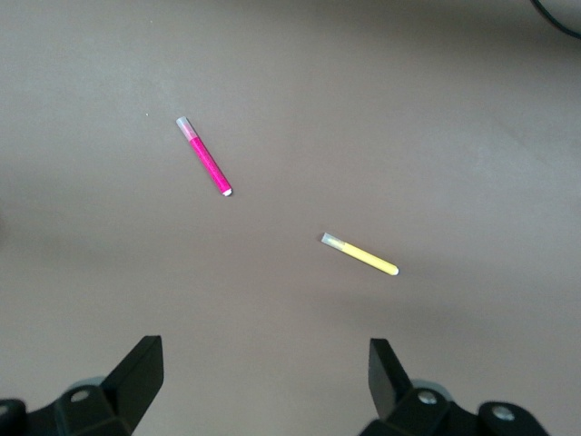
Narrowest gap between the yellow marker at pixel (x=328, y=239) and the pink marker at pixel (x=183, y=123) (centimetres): 15.9
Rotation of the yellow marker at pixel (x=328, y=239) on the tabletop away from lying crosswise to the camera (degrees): 26
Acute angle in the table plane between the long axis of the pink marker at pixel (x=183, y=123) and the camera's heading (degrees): 29
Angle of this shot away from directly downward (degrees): 8
